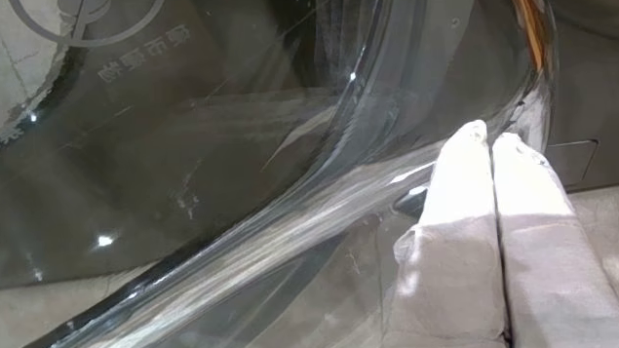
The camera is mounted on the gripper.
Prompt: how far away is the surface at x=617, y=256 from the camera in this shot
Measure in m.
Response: Maybe 0.722 metres.

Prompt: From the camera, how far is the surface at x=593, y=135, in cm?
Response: Somewhere near 61.3 centimetres.

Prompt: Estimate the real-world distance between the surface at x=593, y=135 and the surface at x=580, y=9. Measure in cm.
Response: 21.0 centimetres or so.

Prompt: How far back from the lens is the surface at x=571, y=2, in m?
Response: Close to 0.440 metres.

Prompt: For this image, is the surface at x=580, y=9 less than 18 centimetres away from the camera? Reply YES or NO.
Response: NO.

